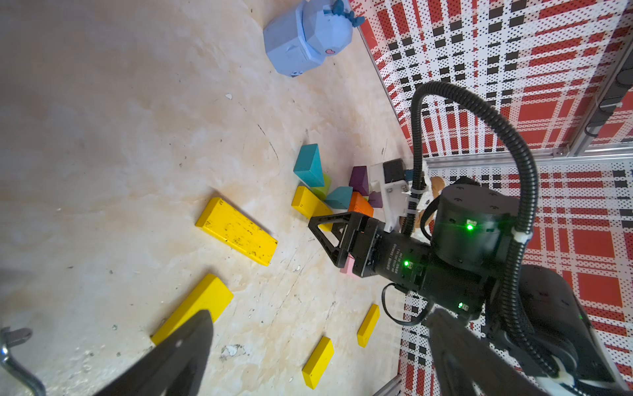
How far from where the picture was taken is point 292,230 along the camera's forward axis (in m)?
0.31

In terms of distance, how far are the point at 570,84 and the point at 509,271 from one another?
2.045 feet

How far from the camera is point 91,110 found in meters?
0.15

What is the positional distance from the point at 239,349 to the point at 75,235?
7.08 inches

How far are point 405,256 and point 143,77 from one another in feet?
0.94

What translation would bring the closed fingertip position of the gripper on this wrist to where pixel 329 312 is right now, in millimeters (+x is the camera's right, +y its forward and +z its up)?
(17, 294, -140)

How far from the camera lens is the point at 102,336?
0.15m

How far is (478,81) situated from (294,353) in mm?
714

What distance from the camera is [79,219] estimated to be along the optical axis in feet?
0.47

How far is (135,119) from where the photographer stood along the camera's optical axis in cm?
16.7

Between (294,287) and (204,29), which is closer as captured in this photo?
(204,29)

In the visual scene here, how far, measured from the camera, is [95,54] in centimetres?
14.9

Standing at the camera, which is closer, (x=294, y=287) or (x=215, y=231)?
(x=215, y=231)

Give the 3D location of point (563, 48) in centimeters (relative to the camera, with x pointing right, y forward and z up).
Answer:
(50.2, 45.7, 28.6)

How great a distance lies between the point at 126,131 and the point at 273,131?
14.7cm

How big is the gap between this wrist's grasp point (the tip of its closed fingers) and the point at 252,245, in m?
0.16

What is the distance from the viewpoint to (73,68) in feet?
0.47

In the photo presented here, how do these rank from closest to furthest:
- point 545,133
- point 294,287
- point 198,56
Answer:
point 198,56
point 294,287
point 545,133

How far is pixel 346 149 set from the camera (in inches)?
16.97

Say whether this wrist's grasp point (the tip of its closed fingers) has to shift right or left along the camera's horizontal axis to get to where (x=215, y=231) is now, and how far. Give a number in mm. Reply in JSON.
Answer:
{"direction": "left", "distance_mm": 96}

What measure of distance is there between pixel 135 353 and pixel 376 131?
54.7 centimetres

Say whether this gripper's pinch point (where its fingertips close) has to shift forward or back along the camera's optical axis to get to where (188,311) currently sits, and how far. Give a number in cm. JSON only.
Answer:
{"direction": "forward", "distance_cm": 9.0}

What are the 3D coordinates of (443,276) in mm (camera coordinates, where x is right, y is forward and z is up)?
(123, 222, -75)

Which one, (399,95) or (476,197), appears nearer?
(476,197)

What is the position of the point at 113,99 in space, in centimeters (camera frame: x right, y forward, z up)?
(-14.6, 15.7, 6.4)

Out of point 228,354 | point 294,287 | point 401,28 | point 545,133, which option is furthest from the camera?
point 545,133

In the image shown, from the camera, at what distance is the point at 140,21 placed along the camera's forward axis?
16.9 cm
